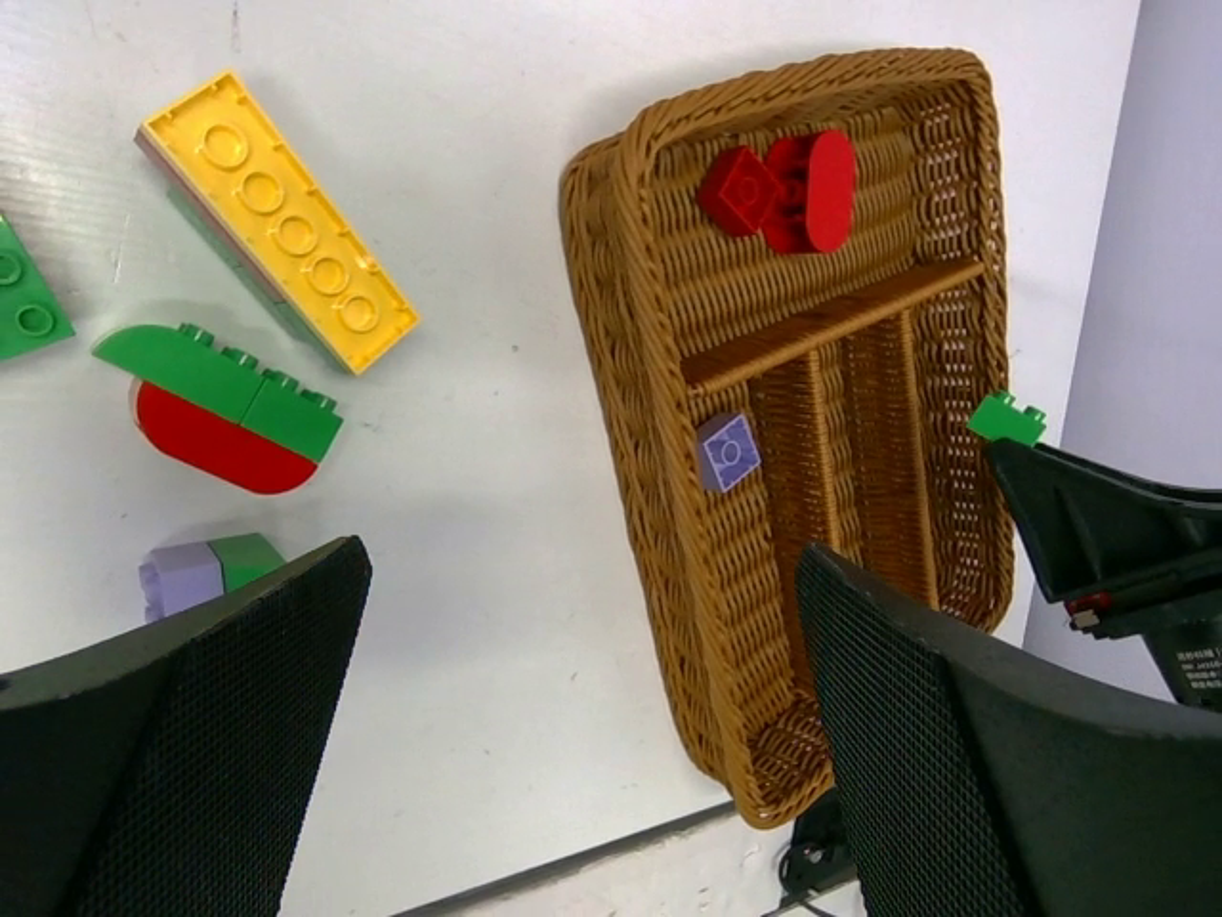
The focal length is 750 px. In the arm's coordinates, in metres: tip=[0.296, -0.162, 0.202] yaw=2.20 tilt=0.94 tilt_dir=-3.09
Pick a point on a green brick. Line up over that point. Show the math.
Green brick: at (294, 419)
Going straight down, the gripper lands at: (334, 457)
Offset right in the image ≈ -0.014 m
Offset up in the image ≈ 0.015 m
Image right, in the arm's axes = (cos(yaw), sin(yaw)) = (cos(2.20), sin(2.20)) = (-0.589, 0.808)
Image up, in the arm's axes = (-sin(yaw), cos(yaw)) = (-0.808, -0.589)
Move = offset right × image right + offset up × image up = -0.014 × (-0.589, 0.808) + 0.015 × (-0.808, -0.589) = (-0.004, -0.020) m
Goal = tip + move = (0.296, -0.162) + (-0.004, -0.020) = (0.292, -0.182) m
Length of the move = √((-0.004)² + (-0.020)²) = 0.02040 m
Lined up already (within 0.02 m)? 0.02040 ≥ 0.02, so no
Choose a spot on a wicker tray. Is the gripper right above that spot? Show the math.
Wicker tray: at (860, 354)
Going straight down, the gripper lands at: (334, 457)
Offset right in the image ≈ 0.326 m
Offset up in the image ≈ 0.042 m
Image right, in the arm's axes = (cos(yaw), sin(yaw)) = (cos(2.20), sin(2.20)) = (-0.589, 0.808)
Image up, in the arm's axes = (-sin(yaw), cos(yaw)) = (-0.808, -0.589)
Move = offset right × image right + offset up × image up = 0.326 × (-0.589, 0.808) + 0.042 × (-0.808, -0.589) = (-0.226, 0.239) m
Goal = tip + move = (0.296, -0.162) + (-0.226, 0.239) = (0.070, 0.077) m
Length of the move = √((-0.226)² + 0.239²) = 0.329 m
Lined up (within 0.02 m)? 0.329 ≥ 0.02, so no
